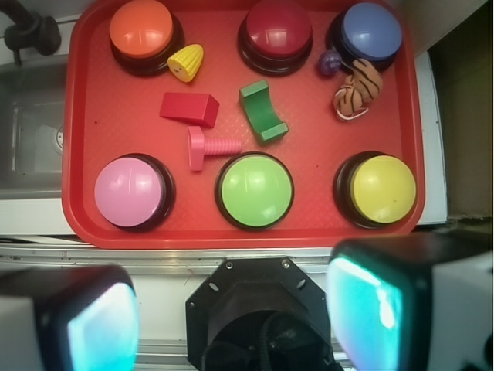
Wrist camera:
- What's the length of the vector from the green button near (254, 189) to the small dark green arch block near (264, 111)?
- around 91 mm
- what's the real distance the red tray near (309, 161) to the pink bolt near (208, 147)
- around 117 mm
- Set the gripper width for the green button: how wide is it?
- around 82 mm
